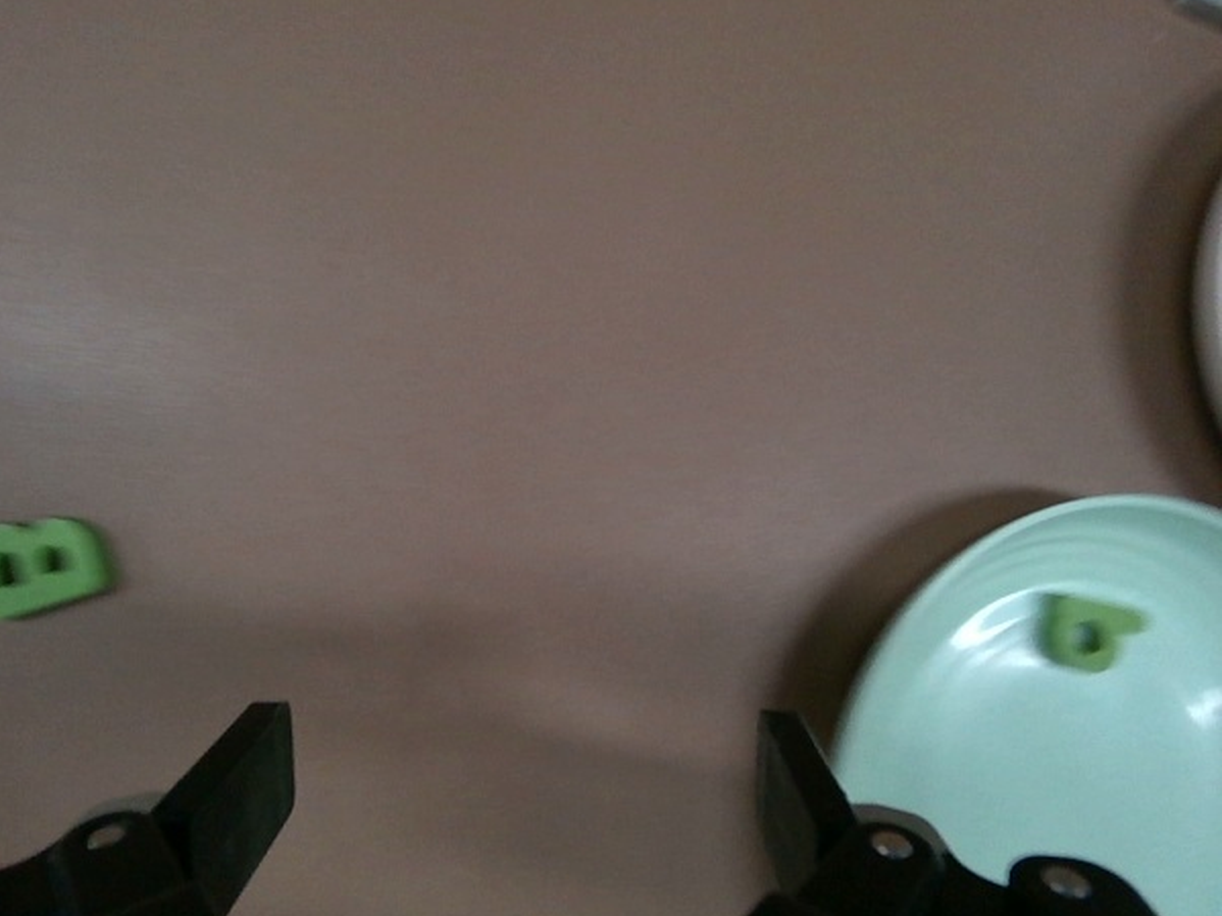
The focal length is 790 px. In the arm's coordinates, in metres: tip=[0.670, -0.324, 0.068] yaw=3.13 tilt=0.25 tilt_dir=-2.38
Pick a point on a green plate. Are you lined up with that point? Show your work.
Green plate: pixel (978, 768)
Spot straight below the gripper: (498, 675)
Error right in the image ~ 0.155 m
Error up in the image ~ -0.037 m
Image right, in the arm's axes = (cos(yaw), sin(yaw)) = (cos(3.13), sin(3.13)) = (-1.000, 0.012)
Image up, in the arm's axes = (-sin(yaw), cos(yaw)) = (-0.012, -1.000)
Move = error right * image right + error up * image up = 0.155 * (-1.000, 0.012) + (-0.037) * (-0.012, -1.000) = (-0.155, 0.039) m
New position = tip + move = (0.670, -0.324) + (-0.155, 0.039) = (0.515, -0.285) m
Length of the move = sqrt((-0.155)**2 + 0.039**2) = 0.160 m
Lined up (within 0.02 m)? 0.160 >= 0.02, so no
